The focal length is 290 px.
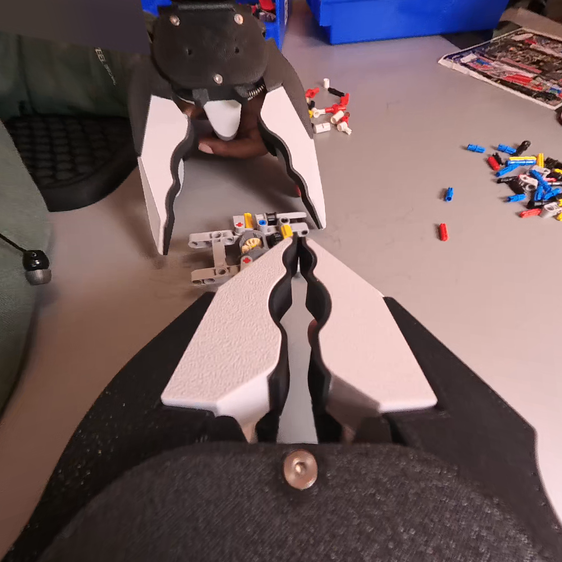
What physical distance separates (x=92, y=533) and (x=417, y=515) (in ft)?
0.159

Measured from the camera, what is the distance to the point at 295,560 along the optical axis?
4.3 cm

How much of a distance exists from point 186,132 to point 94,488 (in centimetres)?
19.4

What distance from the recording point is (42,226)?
0.231 m

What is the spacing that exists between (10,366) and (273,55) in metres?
0.256

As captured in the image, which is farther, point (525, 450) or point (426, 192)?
point (426, 192)

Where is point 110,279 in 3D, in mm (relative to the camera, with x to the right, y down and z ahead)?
(-123, -4, 224)

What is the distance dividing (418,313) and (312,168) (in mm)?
124

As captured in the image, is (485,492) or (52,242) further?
(52,242)

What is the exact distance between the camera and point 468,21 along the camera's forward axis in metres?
0.396

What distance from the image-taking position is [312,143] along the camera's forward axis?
0.655ft

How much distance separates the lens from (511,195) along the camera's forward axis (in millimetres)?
221

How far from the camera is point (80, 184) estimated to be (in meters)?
0.261

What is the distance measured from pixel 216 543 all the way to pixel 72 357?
19.1 centimetres

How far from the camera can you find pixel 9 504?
0.157 metres

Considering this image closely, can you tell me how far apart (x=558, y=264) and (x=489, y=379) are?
0.359 feet

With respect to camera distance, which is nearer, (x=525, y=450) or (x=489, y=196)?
(x=525, y=450)

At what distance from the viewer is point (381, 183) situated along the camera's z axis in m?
0.250

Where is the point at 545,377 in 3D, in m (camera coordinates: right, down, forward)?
(0.151, 0.053, 0.155)

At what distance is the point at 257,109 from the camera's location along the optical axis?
0.715 ft

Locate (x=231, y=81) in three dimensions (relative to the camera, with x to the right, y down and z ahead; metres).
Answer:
(-0.031, -0.133, 0.187)
